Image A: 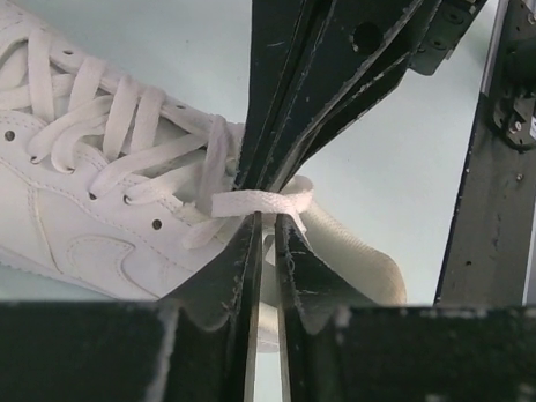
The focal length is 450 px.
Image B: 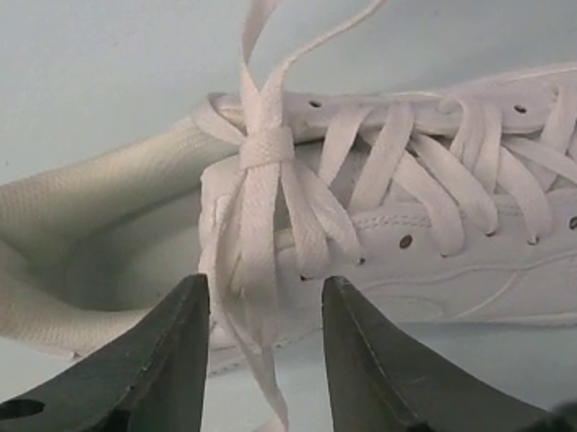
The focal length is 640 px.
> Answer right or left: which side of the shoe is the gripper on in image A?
right
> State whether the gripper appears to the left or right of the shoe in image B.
left
